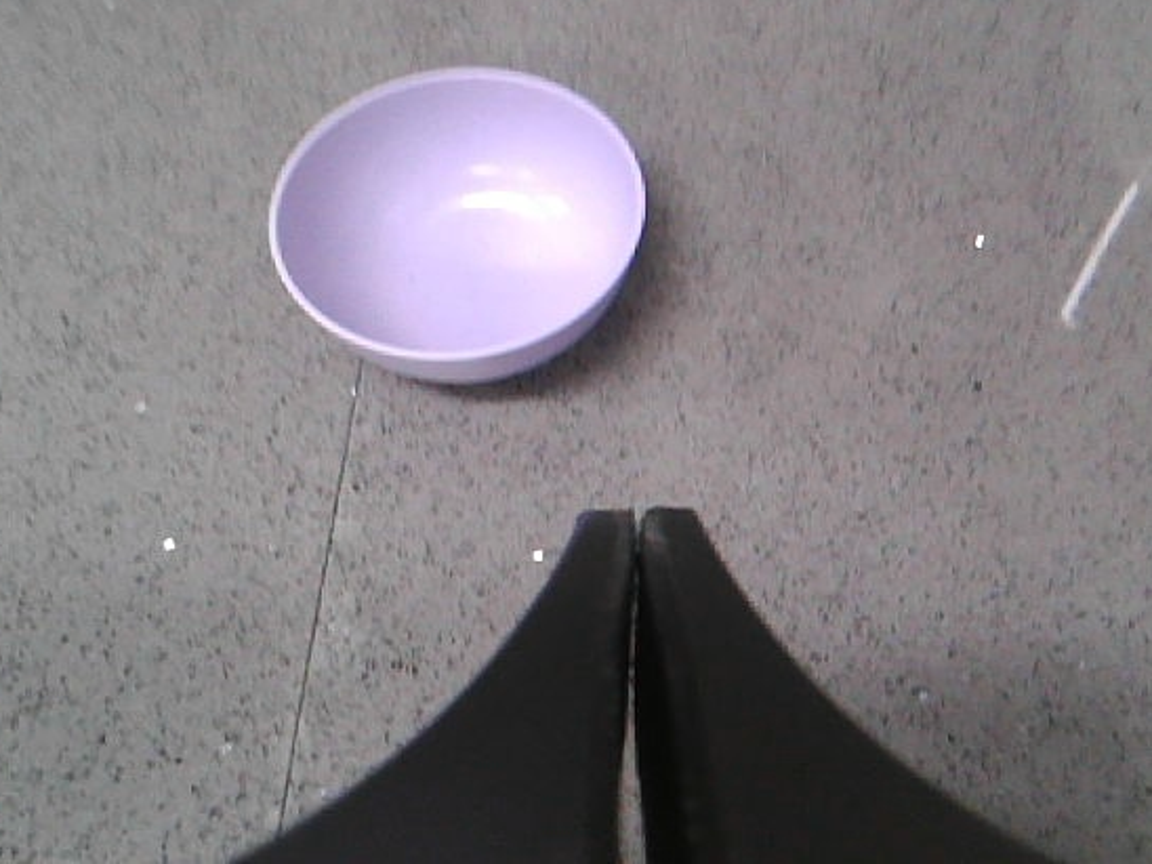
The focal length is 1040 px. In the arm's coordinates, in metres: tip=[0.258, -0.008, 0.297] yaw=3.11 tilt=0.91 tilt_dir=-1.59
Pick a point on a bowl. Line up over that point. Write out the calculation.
Bowl: pixel (457, 221)
Where the gripper would land: (627, 813)
Error right in the image ≈ -0.073 m
Error up in the image ≈ 0.217 m
Image right, in the arm's axes = (cos(yaw), sin(yaw)) = (cos(3.11), sin(3.11)) = (-1.000, 0.032)
Image up, in the arm's axes = (-sin(yaw), cos(yaw)) = (-0.032, -1.000)
Move = error right * image right + error up * image up = -0.073 * (-1.000, 0.032) + 0.217 * (-0.032, -1.000) = (0.066, -0.219) m
Goal = tip + move = (0.258, -0.008) + (0.066, -0.219) = (0.324, -0.227) m
Length of the move = sqrt(0.066^2 + (-0.219)^2) = 0.229 m
Lined up already (within 0.02 m)? 0.229 >= 0.02, so no
